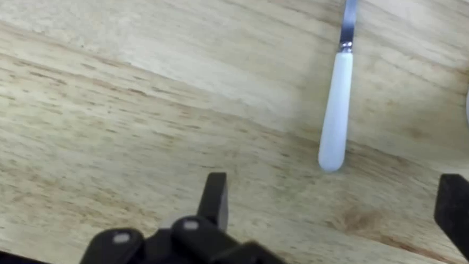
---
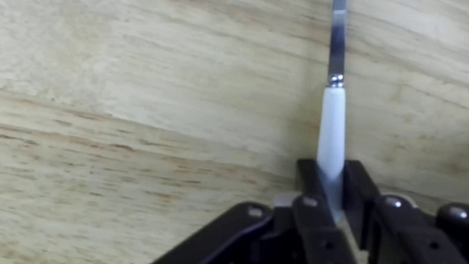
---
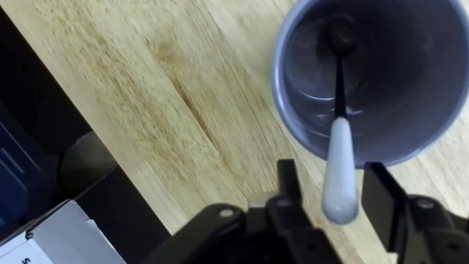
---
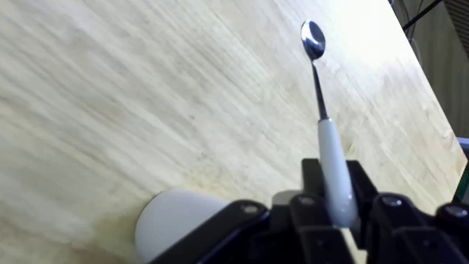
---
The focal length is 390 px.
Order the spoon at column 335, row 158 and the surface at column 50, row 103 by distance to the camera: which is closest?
The spoon at column 335, row 158
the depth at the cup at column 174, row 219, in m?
0.283 m
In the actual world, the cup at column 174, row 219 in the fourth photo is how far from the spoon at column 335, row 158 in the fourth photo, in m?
0.164 m
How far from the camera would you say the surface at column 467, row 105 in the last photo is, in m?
2.370 m
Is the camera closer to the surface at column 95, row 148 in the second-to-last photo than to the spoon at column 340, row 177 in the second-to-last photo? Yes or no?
No
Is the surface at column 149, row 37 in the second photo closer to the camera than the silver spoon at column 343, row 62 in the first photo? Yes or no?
Yes
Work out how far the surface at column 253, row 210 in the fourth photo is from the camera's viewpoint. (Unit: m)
0.118 m
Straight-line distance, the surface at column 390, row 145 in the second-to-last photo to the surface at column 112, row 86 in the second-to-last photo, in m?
0.204 m
